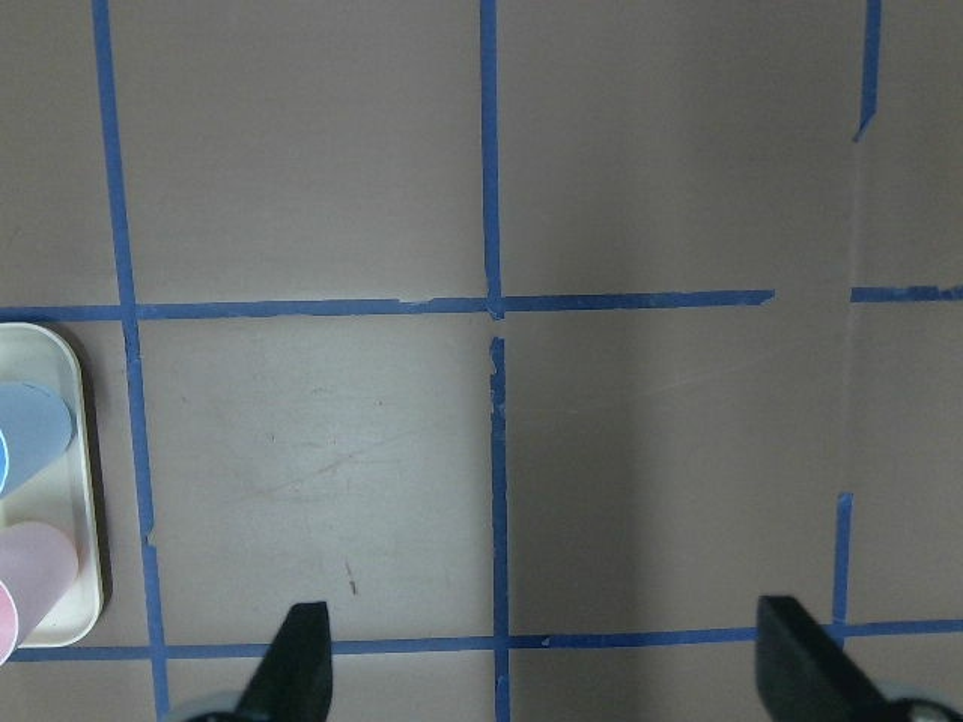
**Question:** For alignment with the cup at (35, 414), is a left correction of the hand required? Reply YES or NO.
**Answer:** YES

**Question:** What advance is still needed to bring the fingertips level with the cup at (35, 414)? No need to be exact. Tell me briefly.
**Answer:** Looks like 27 cm.

